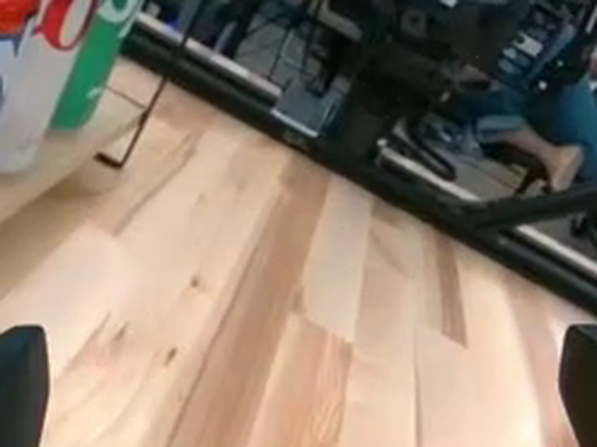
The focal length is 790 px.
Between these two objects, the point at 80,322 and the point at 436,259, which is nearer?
the point at 80,322

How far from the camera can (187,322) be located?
444 mm

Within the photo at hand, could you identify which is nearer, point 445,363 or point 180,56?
point 445,363

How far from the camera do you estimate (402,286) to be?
0.643 m

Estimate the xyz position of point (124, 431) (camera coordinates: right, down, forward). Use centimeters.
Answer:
(-7.9, 9.4, 34.7)

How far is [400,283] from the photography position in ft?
2.115

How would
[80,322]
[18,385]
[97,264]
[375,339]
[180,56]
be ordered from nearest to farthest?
[18,385]
[80,322]
[97,264]
[375,339]
[180,56]

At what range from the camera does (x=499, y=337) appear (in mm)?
654

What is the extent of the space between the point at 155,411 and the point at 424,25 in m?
0.378

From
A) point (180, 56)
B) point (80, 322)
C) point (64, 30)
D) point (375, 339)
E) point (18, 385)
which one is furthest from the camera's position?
point (180, 56)

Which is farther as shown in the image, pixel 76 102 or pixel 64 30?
pixel 76 102

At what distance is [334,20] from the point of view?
2.033 ft

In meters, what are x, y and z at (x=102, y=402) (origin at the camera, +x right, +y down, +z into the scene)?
(-0.091, 0.083, 0.358)

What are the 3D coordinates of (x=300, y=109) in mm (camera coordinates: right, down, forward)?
(1, -117, 812)

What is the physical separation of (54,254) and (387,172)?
0.428m

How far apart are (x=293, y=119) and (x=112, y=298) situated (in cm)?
40.4

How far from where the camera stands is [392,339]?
0.555m

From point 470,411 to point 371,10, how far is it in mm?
308

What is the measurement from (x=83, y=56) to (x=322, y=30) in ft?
0.884

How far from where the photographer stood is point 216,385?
41.0 centimetres

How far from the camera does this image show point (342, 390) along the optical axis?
46.7cm

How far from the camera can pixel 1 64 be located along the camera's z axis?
242mm

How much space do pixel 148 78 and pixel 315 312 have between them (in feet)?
1.160
